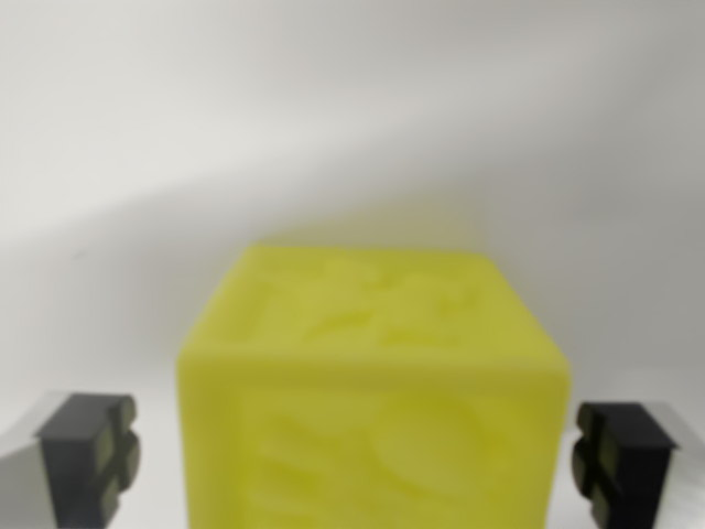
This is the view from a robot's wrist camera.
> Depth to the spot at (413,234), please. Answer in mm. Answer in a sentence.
It's about 125 millimetres away.
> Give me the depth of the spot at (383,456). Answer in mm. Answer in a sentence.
Its depth is about 83 millimetres.
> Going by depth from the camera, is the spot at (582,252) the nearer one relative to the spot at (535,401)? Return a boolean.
False
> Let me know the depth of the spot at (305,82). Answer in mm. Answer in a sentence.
It's about 116 millimetres away.
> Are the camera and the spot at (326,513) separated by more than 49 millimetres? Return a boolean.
True
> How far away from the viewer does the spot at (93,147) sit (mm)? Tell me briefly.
About 120 millimetres from the camera.
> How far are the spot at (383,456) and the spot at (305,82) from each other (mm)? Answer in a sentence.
I'd say 76 millimetres.
